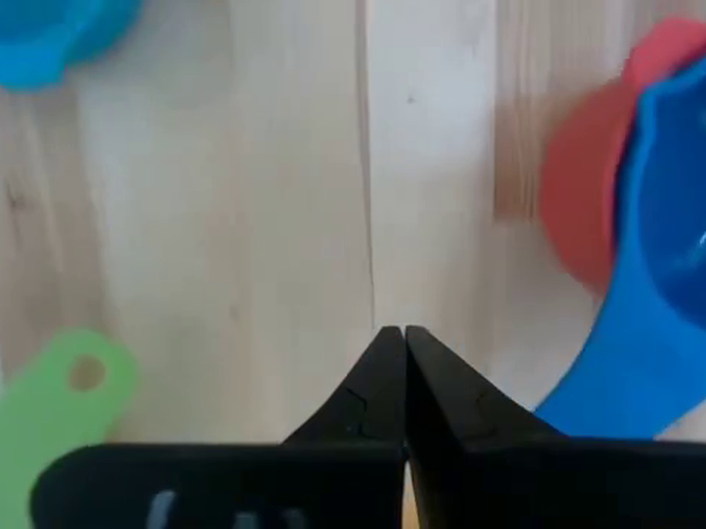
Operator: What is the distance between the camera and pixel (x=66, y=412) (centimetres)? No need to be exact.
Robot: 14
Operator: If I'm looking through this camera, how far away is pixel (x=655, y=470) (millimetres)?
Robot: 33
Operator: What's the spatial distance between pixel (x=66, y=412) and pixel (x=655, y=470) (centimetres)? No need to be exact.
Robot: 15
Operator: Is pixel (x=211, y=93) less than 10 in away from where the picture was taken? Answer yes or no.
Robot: yes
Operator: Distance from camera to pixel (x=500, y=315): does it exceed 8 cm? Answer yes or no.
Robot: yes
